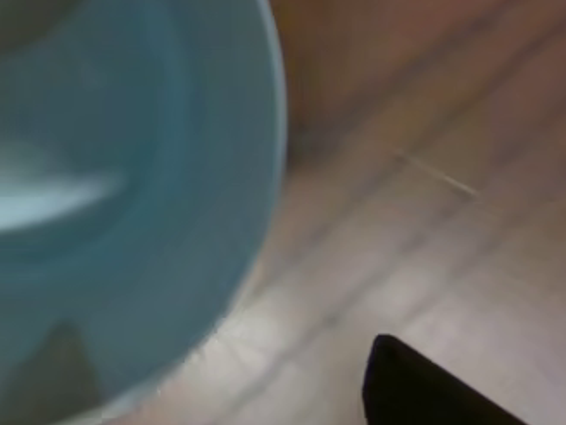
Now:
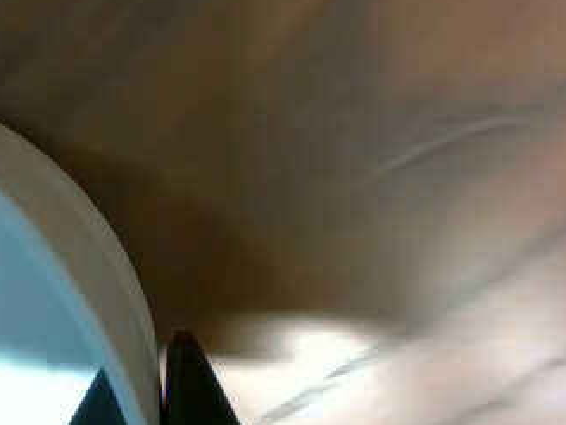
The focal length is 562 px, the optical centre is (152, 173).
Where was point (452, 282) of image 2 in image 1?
[285, 248]
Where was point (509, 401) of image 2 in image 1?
[331, 322]
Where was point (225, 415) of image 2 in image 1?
on the gripper
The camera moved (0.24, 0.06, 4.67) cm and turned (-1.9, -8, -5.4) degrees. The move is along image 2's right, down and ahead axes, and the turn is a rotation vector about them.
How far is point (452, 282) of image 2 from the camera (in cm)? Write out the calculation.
In image 1: (285, 248)
Lens distortion: small
With the camera's turn undone = (285, 248) rotated by (1.9, 8, 5.4) degrees = (363, 248)
Disparity in x = 363 − 452 = -89 px
Pixels from centre = 363 − 152 = 211 px
Depth = (focal length × move right − pixels from centre × move ahead) ÷ disparity = (562 × 0.24 − 211 × 4.67) ÷ (-89) = (134.88 − 985.37) ÷ (-89) = -850.49 ÷ (-89) = 9.6 cm
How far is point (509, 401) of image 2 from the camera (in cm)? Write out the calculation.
In image 1: (331, 322)
Lens distortion: too large to triangulate
Depth ≈ 9.7 cm
